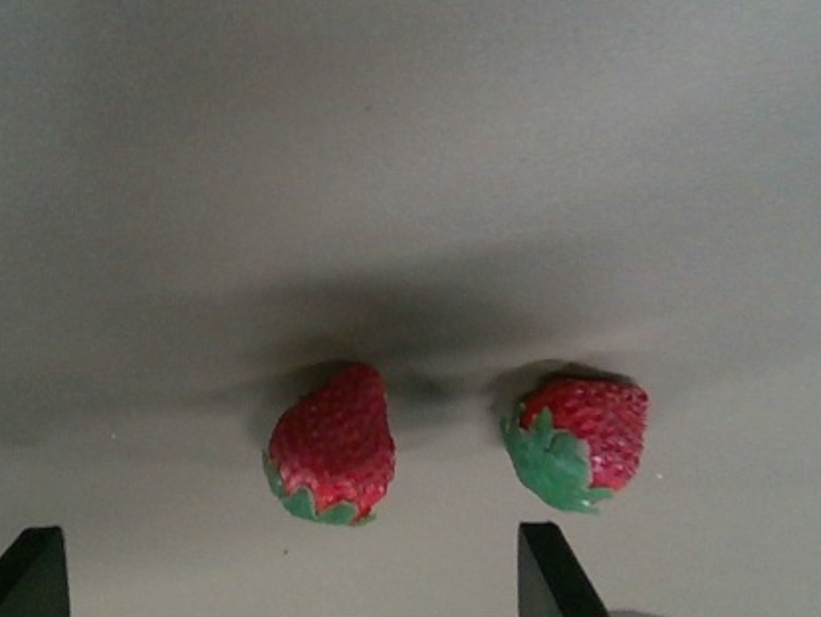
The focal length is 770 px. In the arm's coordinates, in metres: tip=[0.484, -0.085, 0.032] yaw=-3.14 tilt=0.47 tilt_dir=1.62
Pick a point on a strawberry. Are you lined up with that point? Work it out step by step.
Strawberry: at (332, 453)
Where the gripper would land: (294, 487)
Gap right in the image: about 0.009 m
Gap up in the image: about 0.007 m
Image right, in the arm's axes = (cos(yaw), sin(yaw)) = (cos(-3.14), sin(-3.14)) = (-1.000, -0.002)
Image up, in the arm's axes = (-sin(yaw), cos(yaw)) = (0.002, -1.000)
Move = gap right * image right + gap up * image up = 0.009 * (-1.000, -0.002) + 0.007 * (0.002, -1.000) = (-0.009, -0.007) m
New position = tip + move = (0.484, -0.085) + (-0.009, -0.007) = (0.475, -0.092) m
Length of the move = sqrt((-0.009)^2 + (-0.007)^2) = 0.011 m
Lined up (within 0.02 m)? 0.011 < 0.02, so yes
